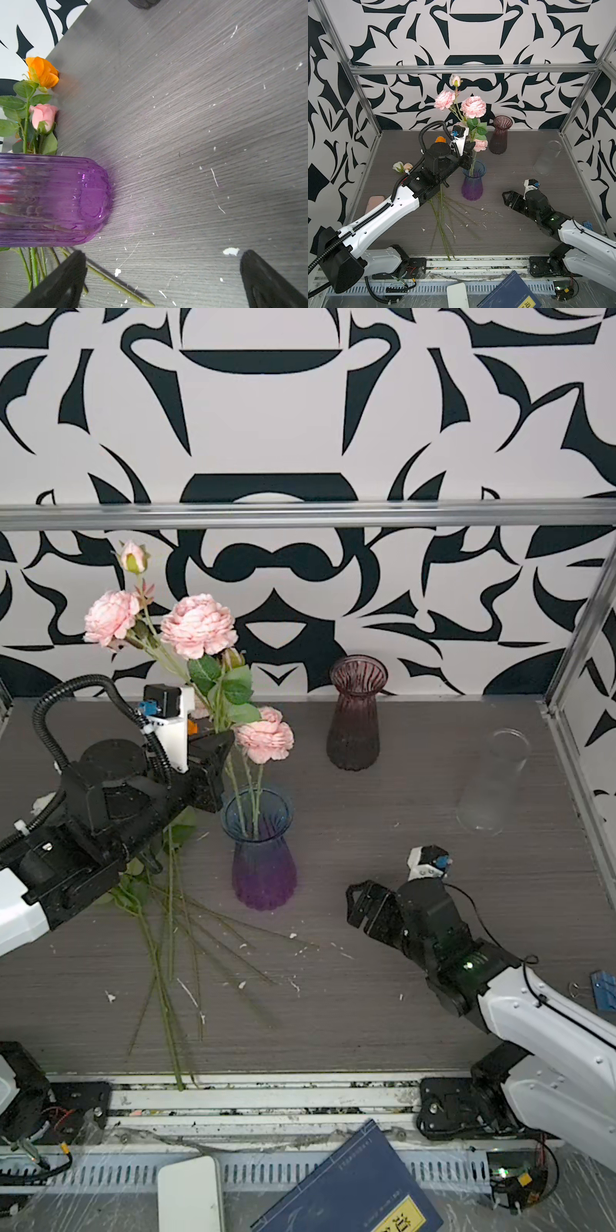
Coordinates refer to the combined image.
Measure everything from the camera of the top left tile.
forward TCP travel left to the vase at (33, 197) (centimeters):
8.0
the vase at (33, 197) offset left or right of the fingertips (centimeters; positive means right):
-13.1
